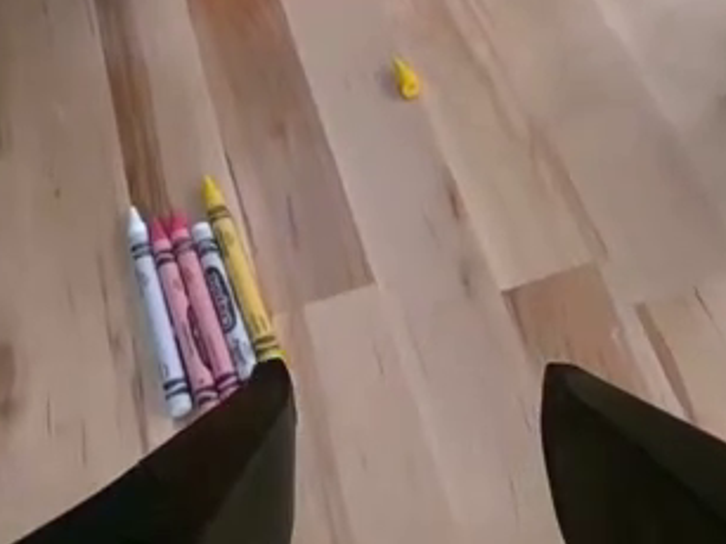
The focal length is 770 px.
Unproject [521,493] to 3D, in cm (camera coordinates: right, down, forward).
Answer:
(5.4, 7.5, 26.1)

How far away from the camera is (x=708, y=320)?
0.917ft

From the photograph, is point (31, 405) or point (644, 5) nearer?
point (31, 405)

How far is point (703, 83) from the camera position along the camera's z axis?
0.321m

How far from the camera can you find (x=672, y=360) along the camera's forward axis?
0.275 m

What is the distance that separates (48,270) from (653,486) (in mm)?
289

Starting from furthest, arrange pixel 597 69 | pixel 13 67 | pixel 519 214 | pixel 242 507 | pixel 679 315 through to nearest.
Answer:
1. pixel 13 67
2. pixel 597 69
3. pixel 519 214
4. pixel 679 315
5. pixel 242 507

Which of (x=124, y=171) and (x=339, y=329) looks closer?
(x=339, y=329)

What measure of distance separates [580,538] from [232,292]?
22.3cm

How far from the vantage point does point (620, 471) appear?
0.081m

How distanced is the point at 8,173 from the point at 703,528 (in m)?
0.336

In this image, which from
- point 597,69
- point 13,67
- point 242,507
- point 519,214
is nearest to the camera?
point 242,507

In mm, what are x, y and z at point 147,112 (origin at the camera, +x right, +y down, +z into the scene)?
(-97, -72, 343)

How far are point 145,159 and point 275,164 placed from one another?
0.191 ft

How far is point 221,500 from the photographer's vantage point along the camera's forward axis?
0.216 ft

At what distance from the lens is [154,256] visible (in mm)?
308

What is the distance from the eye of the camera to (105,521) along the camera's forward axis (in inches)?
2.43

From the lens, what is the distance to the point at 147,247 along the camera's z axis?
310 mm

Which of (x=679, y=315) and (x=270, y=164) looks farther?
(x=270, y=164)

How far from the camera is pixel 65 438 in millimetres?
285

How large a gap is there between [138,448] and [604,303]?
0.591 feet

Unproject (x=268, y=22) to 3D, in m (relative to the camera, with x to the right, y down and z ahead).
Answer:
(-0.044, -0.117, 0.357)

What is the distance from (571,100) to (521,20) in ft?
0.158
